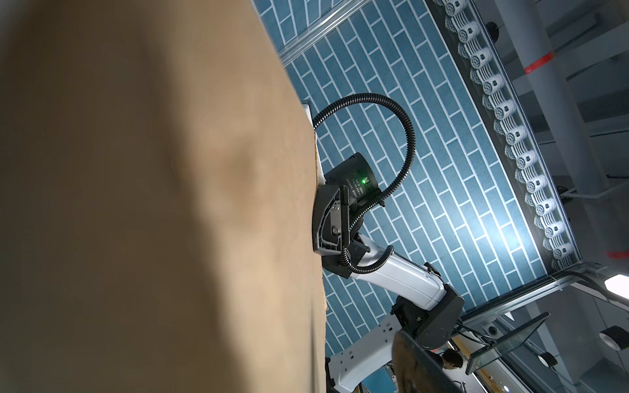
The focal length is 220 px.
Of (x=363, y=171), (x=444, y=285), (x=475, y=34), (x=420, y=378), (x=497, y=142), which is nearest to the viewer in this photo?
(x=420, y=378)

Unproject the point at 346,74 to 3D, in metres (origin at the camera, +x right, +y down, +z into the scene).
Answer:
(0.130, -0.427, 0.718)

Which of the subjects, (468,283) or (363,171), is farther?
(468,283)

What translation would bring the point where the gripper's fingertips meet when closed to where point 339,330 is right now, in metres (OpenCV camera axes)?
(0.135, 0.387, 0.797)

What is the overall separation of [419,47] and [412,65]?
49 millimetres

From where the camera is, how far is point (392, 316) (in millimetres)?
475

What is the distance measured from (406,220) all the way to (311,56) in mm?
606

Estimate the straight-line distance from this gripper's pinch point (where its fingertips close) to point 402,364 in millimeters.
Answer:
39

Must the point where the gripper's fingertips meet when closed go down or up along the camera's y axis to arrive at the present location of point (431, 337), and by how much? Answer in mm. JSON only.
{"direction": "down", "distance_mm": 161}

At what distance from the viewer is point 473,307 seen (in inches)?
31.96

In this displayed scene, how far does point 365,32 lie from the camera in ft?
2.268

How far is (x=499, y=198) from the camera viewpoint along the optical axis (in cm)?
73.2

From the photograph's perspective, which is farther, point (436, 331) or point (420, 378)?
point (436, 331)

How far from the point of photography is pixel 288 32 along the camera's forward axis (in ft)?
2.096

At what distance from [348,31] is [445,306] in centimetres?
76.4

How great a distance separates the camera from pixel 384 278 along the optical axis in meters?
0.373

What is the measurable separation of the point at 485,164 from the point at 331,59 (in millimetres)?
594

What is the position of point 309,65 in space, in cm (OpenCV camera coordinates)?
(1.1, -45.2, 71.7)

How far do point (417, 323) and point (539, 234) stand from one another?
2.192ft

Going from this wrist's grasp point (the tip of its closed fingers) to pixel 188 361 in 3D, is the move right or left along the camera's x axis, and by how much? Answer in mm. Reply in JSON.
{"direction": "left", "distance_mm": 36}

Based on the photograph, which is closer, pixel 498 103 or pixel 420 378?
pixel 420 378

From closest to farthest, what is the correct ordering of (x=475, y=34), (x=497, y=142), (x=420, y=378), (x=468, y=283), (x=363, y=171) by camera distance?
(x=420, y=378) < (x=363, y=171) < (x=475, y=34) < (x=497, y=142) < (x=468, y=283)

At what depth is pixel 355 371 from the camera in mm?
474

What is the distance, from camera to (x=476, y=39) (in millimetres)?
644

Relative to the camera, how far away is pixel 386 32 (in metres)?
0.686

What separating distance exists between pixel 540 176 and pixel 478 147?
0.662 ft

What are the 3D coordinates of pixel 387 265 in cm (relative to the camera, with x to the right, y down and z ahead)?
(13.5, 8.0, 36.6)
